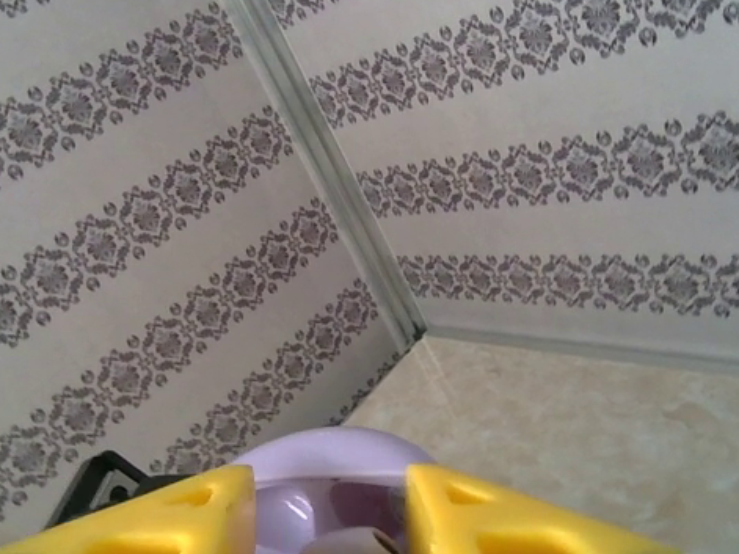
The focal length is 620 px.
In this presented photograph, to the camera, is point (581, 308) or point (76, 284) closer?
point (76, 284)

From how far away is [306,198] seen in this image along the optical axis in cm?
81.6

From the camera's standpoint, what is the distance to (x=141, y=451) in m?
0.676

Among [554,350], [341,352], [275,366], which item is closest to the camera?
[554,350]

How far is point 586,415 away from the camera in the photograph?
618mm

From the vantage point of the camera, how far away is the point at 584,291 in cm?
68.9

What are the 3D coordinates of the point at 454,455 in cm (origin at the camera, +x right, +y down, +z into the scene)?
(8.6, 18.4, 64.8)

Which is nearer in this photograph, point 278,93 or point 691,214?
point 691,214

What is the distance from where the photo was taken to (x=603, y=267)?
0.654 meters

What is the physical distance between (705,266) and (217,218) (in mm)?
514

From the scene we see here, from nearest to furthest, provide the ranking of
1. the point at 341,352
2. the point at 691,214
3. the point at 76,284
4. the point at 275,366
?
the point at 691,214
the point at 76,284
the point at 275,366
the point at 341,352

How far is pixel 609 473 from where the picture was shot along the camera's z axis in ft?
1.798

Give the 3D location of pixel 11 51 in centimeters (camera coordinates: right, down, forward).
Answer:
(-35.1, -22.2, 57.3)

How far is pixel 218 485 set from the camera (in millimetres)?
82

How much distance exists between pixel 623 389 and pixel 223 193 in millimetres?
488

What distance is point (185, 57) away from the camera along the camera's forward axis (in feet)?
2.280

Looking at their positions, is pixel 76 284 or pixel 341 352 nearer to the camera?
pixel 76 284

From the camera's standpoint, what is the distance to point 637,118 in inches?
21.16

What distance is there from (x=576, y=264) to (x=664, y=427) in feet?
0.616

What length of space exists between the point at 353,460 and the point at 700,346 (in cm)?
62.5

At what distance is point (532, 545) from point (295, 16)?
2.422 ft

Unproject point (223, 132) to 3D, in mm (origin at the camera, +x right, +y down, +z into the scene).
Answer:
(-176, -174, 731)

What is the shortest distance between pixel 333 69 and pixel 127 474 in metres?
0.646
